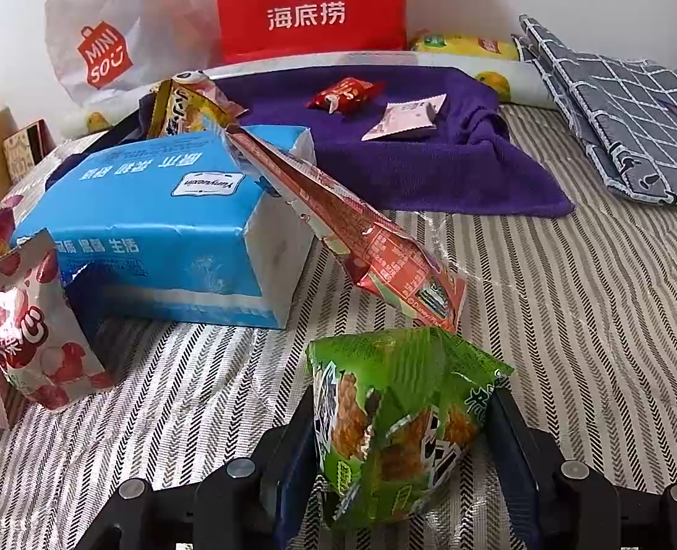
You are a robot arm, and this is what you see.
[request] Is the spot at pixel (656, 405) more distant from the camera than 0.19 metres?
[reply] Nope.
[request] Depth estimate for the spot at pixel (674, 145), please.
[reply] 22.5 centimetres.
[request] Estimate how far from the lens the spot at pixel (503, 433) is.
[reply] 8.6 centimetres.
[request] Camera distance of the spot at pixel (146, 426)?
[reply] 12.7 centimetres.
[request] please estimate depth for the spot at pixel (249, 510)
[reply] 6.9 centimetres.
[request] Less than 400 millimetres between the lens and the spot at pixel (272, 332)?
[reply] Yep.
